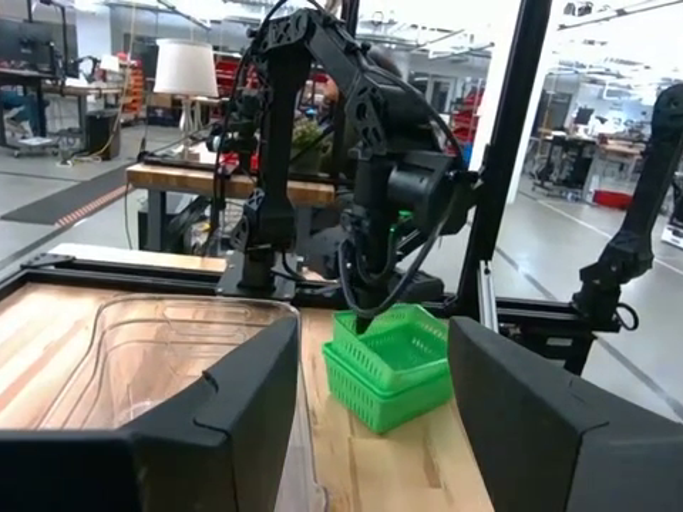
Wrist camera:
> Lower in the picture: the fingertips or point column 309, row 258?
the fingertips
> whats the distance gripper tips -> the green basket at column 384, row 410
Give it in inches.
approximately 16.4 inches
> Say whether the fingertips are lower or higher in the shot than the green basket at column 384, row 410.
higher
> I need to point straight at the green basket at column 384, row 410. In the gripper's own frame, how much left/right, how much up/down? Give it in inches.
1.5 inches right and 10.6 inches down
